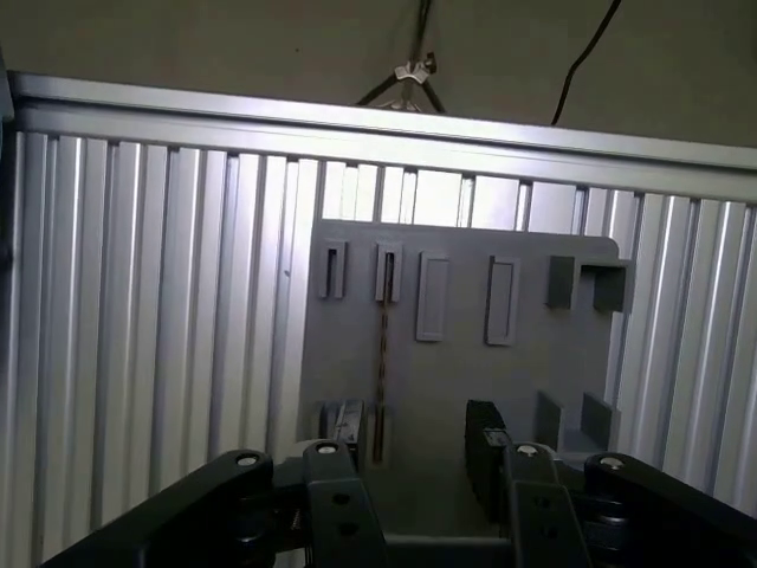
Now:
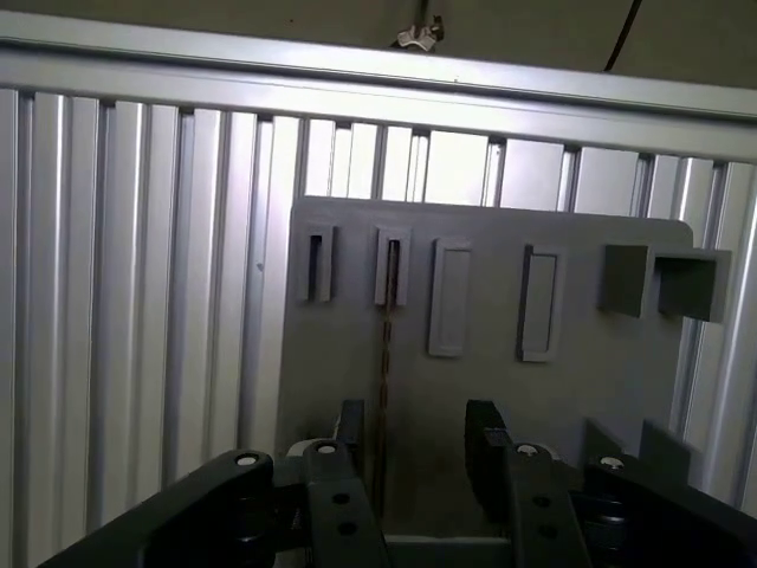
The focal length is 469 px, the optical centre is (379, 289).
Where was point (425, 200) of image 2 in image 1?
[413, 222]
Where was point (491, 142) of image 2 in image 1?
[464, 177]
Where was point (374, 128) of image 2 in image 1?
[375, 167]
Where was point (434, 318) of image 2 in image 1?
[420, 312]
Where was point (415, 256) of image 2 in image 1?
[406, 264]
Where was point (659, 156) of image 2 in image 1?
[592, 188]
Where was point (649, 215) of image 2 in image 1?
[586, 233]
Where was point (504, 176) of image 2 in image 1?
[474, 203]
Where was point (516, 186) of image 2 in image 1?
[483, 211]
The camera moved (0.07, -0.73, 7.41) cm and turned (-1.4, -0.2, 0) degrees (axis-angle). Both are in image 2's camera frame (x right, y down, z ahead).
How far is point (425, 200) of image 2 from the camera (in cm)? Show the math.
Same point in image 1: (413, 222)
Lens distortion: small
Without the rotation = (413, 222) rotated by (1.4, 0.2, 0) degrees = (415, 210)
Disparity in x = 415 − 425 = -10 px
Pixels from centre = 415 − 379 = 36 px
Depth = (focal length × move right − pixels from centre × move ahead) ÷ disparity = (469 × 0.07 − 36 × 7.41) ÷ (-10) = (32.83 − 266.76) ÷ (-10) = -233.93 ÷ (-10) = 23.4 cm
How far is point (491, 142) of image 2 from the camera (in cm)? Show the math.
Same point in image 1: (464, 177)
Lens distortion: small
Without the rotation = (464, 177) rotated by (1.4, 0.2, 0) degrees = (466, 165)
Disparity in x = 466 − 491 = -25 px
Pixels from centre = 466 − 379 = 87 px
Depth = (focal length × move right − pixels from centre × move ahead) ÷ disparity = (469 × 0.07 − 87 × 7.41) ÷ (-25) = (32.83 − 644.67) ÷ (-25) = -611.84 ÷ (-25) = 24.5 cm
